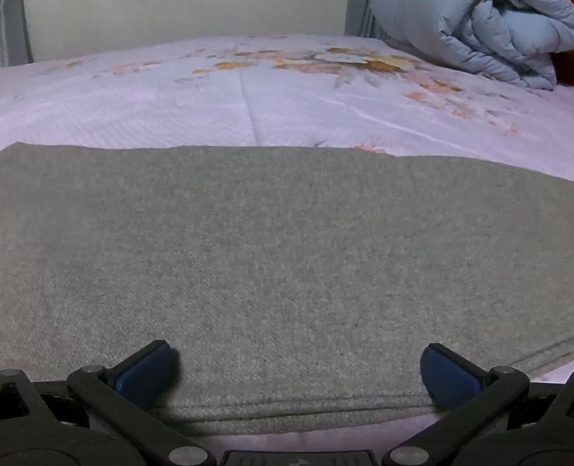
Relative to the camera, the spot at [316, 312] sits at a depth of 0.159 m.
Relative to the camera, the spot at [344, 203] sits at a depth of 0.229 m.
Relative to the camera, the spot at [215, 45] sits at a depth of 0.861 m.
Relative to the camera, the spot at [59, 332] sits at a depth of 0.139 m.
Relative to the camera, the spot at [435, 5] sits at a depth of 0.687 m.
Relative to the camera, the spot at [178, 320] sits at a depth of 0.151 m.
